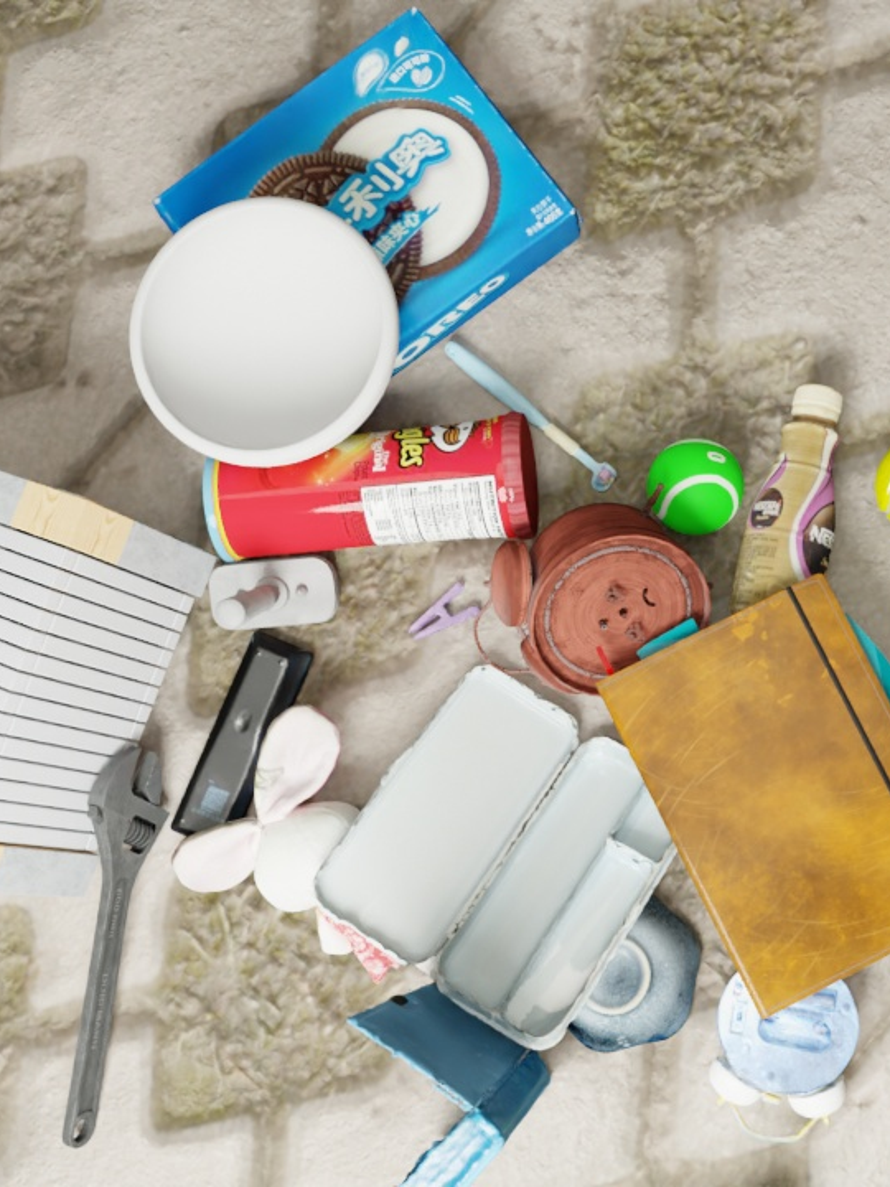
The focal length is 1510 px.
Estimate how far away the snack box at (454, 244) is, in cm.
107.0
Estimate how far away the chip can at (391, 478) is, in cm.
102.8
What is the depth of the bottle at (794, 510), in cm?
101.5
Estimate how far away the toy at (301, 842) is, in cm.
99.9
